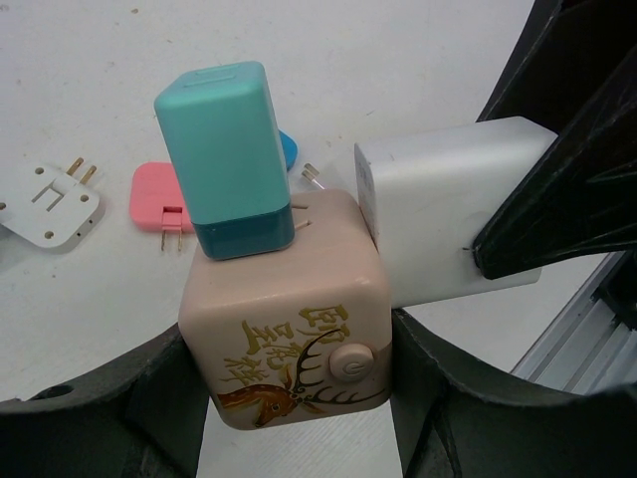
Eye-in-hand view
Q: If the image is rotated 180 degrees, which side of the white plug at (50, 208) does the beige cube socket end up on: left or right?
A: Left.
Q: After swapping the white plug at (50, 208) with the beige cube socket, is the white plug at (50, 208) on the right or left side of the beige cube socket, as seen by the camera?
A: Right.
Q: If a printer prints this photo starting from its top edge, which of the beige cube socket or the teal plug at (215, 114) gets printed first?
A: The teal plug.
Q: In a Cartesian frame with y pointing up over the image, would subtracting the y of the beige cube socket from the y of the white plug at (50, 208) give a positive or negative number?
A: Positive.
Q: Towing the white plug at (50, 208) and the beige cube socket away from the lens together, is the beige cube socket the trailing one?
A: Yes.
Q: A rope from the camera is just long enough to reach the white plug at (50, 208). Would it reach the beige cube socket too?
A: Yes.
